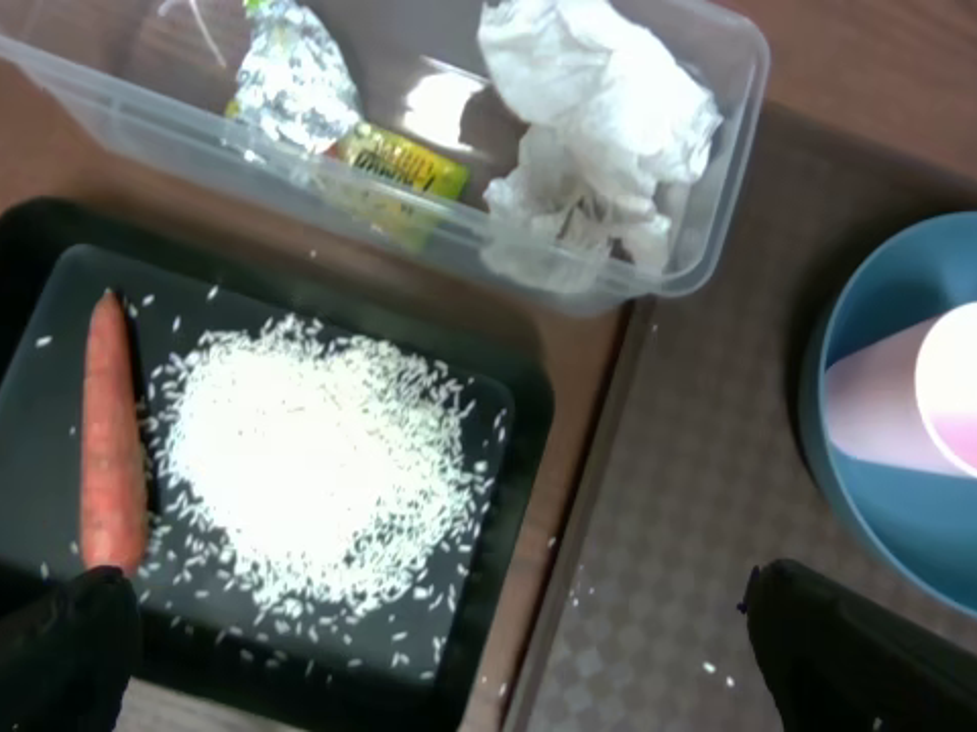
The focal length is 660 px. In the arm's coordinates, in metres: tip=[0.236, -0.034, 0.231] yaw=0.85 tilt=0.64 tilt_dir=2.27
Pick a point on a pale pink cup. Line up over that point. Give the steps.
Pale pink cup: at (955, 399)
Going straight down, the gripper lands at: (379, 516)
Offset right in the image ≈ 0.271 m
Offset up in the image ≈ 0.058 m
Image right, in the arm's axes = (cos(yaw), sin(yaw)) = (cos(0.85), sin(0.85)) = (0.660, 0.751)
Image up, in the arm's axes = (-sin(yaw), cos(yaw)) = (-0.751, 0.660)
Move = offset right · image right + offset up · image up = 0.271 · (0.660, 0.751) + 0.058 · (-0.751, 0.660) = (0.135, 0.242) m
New position = tip + move = (0.236, -0.034) + (0.135, 0.242) = (0.371, 0.208) m
Length of the move = √(0.135² + 0.242²) = 0.277 m
Lined up before the move (within 0.02 m)? 0.277 ≥ 0.02, so no
